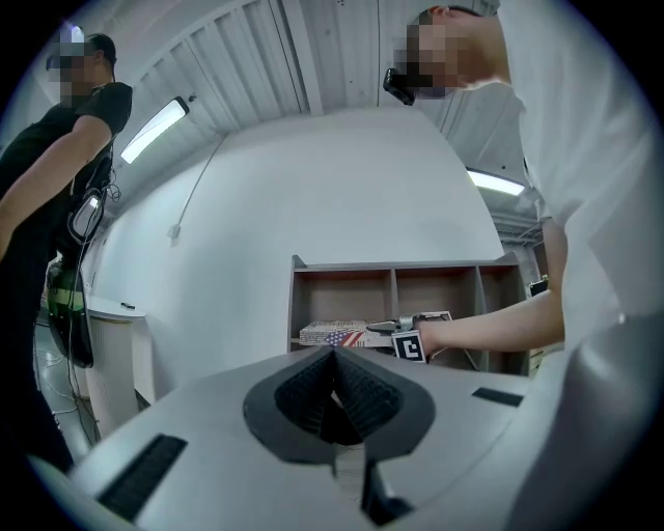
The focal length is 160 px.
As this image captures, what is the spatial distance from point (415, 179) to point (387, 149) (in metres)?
0.293

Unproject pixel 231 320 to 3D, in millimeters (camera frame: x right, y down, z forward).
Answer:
(-428, 237, 574)

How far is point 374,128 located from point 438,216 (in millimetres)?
837

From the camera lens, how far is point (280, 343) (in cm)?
52.7

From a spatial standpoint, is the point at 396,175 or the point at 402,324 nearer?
the point at 402,324

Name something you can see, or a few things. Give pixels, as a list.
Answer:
- book (337, 333)

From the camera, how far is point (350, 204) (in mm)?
687

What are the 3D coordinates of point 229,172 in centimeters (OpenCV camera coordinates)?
(-73.3, -65.6, 89.7)

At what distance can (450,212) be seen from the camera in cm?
62.6

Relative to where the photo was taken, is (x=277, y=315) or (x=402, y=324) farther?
(x=277, y=315)

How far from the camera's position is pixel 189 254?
71.1cm

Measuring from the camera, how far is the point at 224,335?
557 mm

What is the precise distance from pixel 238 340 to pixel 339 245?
0.575 meters

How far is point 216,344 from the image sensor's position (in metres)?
0.546

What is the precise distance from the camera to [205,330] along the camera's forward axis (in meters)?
0.570

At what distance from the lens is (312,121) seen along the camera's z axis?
1.014 meters

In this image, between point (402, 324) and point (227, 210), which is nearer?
point (402, 324)

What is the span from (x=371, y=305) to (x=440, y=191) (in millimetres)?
679
